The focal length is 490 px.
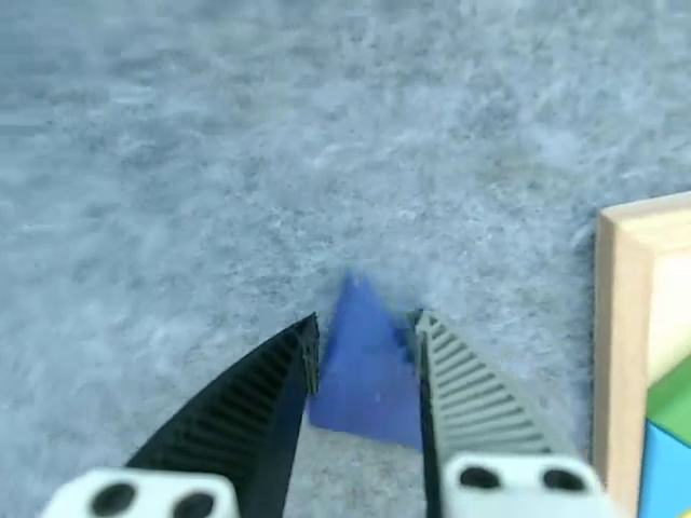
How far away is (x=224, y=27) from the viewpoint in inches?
3.83

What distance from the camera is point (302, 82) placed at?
102 millimetres

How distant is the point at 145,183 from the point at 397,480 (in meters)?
0.117

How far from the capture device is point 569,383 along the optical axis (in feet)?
0.454

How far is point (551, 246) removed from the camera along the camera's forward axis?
0.119 metres

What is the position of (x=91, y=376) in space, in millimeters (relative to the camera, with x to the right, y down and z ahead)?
(-72, 33, 138)

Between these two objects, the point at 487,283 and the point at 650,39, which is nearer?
the point at 650,39

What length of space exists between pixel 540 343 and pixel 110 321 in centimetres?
11.5

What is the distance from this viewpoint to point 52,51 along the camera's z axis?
0.100 m

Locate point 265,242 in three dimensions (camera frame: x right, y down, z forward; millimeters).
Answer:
(-20, -5, 119)

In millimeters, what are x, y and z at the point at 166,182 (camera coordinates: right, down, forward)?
(-41, -18, 112)

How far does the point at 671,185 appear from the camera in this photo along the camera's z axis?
112 millimetres

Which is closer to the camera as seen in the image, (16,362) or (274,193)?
(274,193)

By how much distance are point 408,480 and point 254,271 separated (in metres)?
0.087

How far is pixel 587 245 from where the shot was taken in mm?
119

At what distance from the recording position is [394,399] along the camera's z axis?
0.136m

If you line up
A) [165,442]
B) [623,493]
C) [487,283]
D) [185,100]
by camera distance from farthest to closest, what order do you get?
[623,493] > [487,283] > [185,100] > [165,442]

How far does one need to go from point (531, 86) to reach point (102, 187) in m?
0.098

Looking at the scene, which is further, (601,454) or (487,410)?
(601,454)

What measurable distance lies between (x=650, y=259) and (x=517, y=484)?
0.068m

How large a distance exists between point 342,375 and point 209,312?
3.9cm

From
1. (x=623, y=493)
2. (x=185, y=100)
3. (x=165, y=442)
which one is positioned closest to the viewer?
(x=165, y=442)

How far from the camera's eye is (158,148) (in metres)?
0.109
